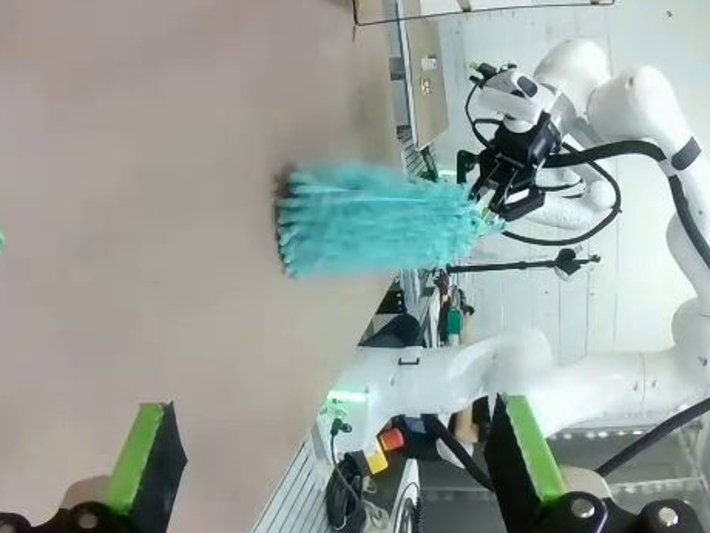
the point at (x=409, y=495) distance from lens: 117 centimeters.
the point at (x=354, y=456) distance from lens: 105 centimeters.
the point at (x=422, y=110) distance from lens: 189 centimeters.
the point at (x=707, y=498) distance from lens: 468 centimeters.
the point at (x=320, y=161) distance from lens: 56 centimeters.
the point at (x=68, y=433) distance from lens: 22 centimeters.
